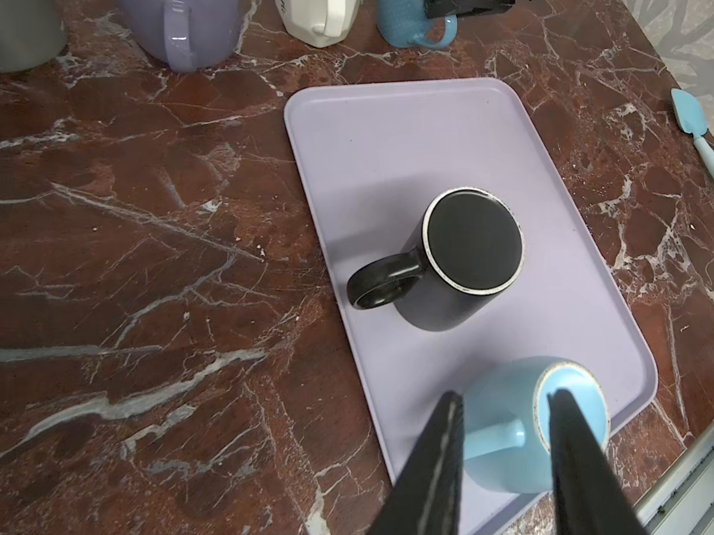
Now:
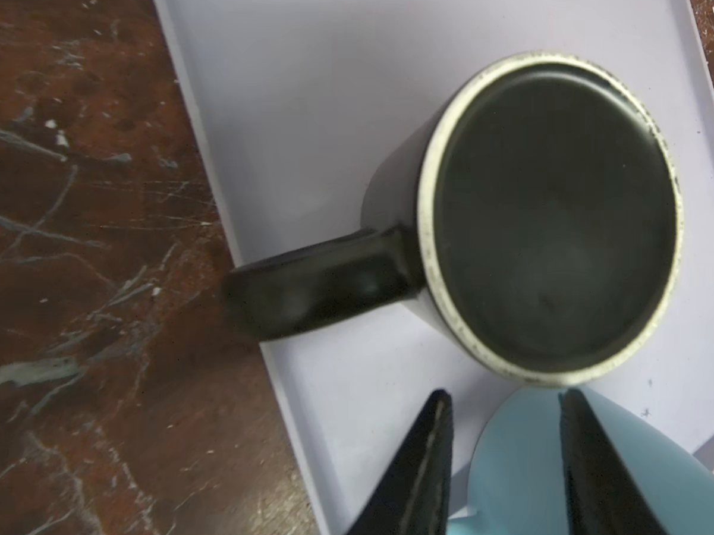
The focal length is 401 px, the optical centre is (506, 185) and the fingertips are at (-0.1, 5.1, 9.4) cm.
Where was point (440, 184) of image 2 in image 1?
[429, 232]
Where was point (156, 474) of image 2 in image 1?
[295, 409]
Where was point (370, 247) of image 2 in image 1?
[407, 254]
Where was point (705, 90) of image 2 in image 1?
[571, 207]
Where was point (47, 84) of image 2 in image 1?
[258, 230]
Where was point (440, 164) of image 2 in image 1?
[427, 227]
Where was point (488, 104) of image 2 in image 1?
[442, 204]
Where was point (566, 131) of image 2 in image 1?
[472, 212]
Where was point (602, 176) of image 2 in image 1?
[488, 228]
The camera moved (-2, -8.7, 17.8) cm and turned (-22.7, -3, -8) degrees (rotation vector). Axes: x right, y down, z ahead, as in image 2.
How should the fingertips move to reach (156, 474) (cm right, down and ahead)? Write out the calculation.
Same point in image 1: (295, 409)
Lens distortion: small
Corrected for the turn = (295, 409) rotated by (22.7, 3, 8) degrees = (327, 203)
Parallax in y = 203 − 474 = -271 px
Pixels from centre = 203 − 185 = 18 px
Depth = (focal length × move down − pixels from centre × move ahead) / parallax = (401 × (-8.7) − 18 × 17.8) / (-271) = (-3488.7 − 320.4) / (-271) = -3809.1 / (-271) = 14.1 cm
Right of the camera ≈ -12.4 cm
Down from the camera ≈ 9.6 cm
From the fingertips = (right, down, depth) − fingertips = (-12.4, 9.6, 14.1) − (-0.1, 5.1, 9.4) = (-12.3, 4.5, 4.7) cm
Is that point where the fingertips would close? no
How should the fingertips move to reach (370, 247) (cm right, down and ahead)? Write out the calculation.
Same point in image 1: (407, 254)
Lens distortion: small
Corrected for the turn = (407, 254) rotated by (22.7, 3, 8) degrees = (430, 80)
Parallax in y = 80 − 247 = -167 px
Pixels from centre = 80 − 185 = -105 px
Depth = (focal length × move down − pixels from centre × move ahead) / parallax = (401 × (-8.7) − (-105) × 17.8) / (-167) = (-3488.7 − (-1869)) / (-167) = -1619.7 / (-167) = 9.7 cm
Right of the camera = (x − centre x) × depth / focal length = (370 − 506) × 9.7 / 401 = -3.3 cm
Down from the camera = (y − centre y) × depth / focal length = (247 − 185) × 9.7 / 401 = 1.5 cm
From the fingertips = (right, down, depth) − fingertips = (-3.3, 1.5, 9.7) − (-0.1, 5.1, 9.4) = (-3.2, -3.6, 0.3) cm
Is that point where the fingertips would close? no
